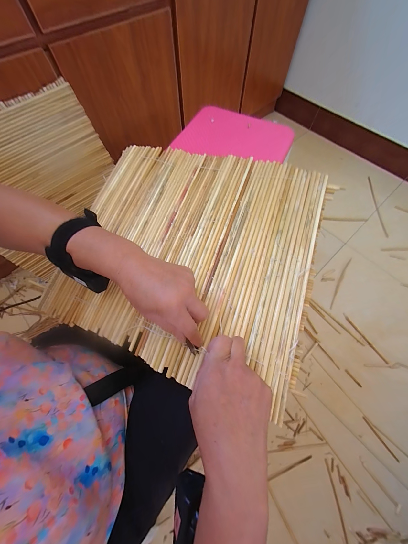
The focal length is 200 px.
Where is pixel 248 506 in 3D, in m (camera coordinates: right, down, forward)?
(0.034, 0.179, 0.152)

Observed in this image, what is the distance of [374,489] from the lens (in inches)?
21.54

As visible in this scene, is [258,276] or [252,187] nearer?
[258,276]

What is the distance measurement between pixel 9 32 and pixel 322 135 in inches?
53.06

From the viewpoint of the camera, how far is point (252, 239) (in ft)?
1.074

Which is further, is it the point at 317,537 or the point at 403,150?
the point at 403,150

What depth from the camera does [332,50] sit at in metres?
1.005

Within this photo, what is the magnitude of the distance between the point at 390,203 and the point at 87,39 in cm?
129.9

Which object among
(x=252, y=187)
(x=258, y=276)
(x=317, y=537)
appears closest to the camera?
(x=258, y=276)

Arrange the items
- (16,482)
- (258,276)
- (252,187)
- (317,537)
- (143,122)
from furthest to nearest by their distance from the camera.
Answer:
(143,122), (317,537), (252,187), (258,276), (16,482)

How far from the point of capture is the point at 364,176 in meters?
1.041

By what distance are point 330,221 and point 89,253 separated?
98.7cm

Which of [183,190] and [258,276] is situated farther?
[183,190]

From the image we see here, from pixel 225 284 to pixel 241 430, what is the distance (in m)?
0.174

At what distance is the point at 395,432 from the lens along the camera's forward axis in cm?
59.3

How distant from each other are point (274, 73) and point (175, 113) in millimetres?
680

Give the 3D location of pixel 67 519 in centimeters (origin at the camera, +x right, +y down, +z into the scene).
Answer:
(-12.0, 21.7, 17.5)

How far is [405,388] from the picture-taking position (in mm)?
643

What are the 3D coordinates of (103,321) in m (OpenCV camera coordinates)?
(-0.158, 0.078, 0.313)

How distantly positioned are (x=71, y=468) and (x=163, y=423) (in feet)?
0.426

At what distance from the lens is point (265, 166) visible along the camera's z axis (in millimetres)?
391

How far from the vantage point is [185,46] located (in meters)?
0.785

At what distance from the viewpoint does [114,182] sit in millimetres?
415
